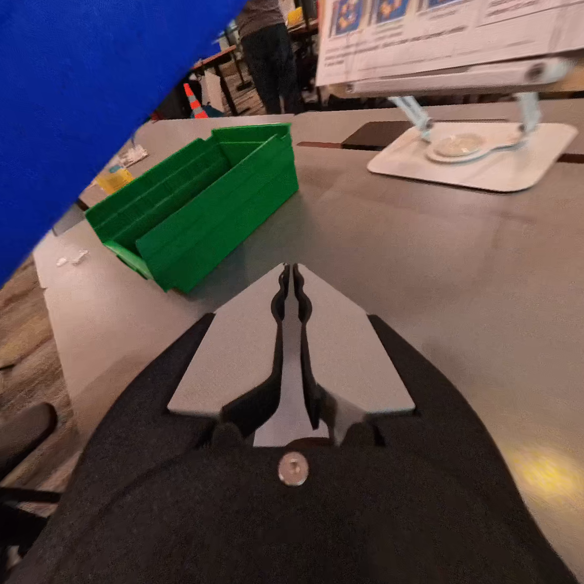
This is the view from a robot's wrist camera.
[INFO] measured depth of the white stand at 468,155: 14.1 in
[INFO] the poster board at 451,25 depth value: 9.3 in
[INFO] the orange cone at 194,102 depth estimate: 117.3 in
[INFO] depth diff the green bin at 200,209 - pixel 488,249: 2.6 in
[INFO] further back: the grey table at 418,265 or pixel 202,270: pixel 202,270
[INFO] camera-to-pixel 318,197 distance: 16.7 in
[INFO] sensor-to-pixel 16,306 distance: 86.6 in
